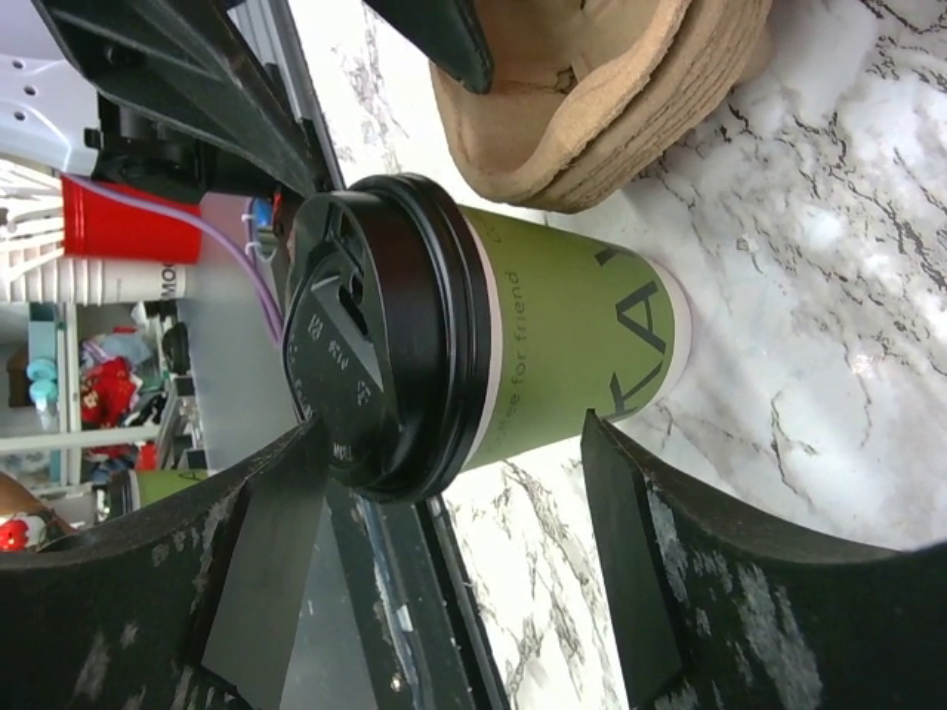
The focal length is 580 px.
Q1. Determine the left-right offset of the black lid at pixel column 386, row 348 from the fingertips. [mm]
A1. Left by 13 mm.

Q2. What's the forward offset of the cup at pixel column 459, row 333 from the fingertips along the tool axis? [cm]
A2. 0.5 cm.

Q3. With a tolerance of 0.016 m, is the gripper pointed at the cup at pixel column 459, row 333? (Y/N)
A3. N.

